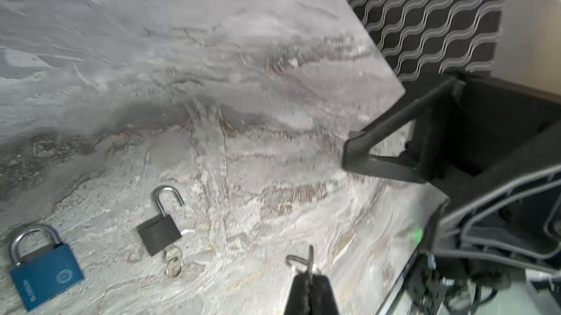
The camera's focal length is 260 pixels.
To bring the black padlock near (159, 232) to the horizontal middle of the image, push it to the right.
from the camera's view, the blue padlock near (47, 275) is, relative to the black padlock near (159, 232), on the left.
